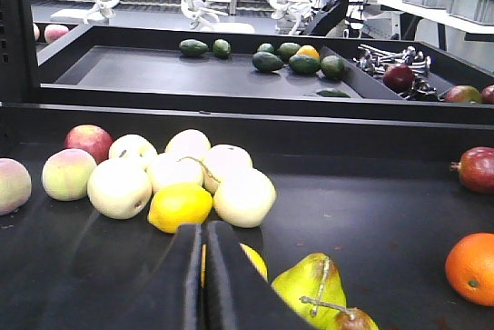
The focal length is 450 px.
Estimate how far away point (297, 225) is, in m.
0.627
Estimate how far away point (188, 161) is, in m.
0.651
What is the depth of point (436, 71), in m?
1.419
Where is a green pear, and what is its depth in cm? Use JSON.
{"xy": [315, 276], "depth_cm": 41.8}
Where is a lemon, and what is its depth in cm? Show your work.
Location: (182, 203)
Opposite edges: (147, 217), (210, 195)
Span in pixels = sqrt((210 - 147)**2 + (217 - 195)**2) = 67 px
Physical span ~ 8.7 cm
Depth = focal length * physical span / span in pixels = 450 * 8.7 / 67 = 58.4 cm
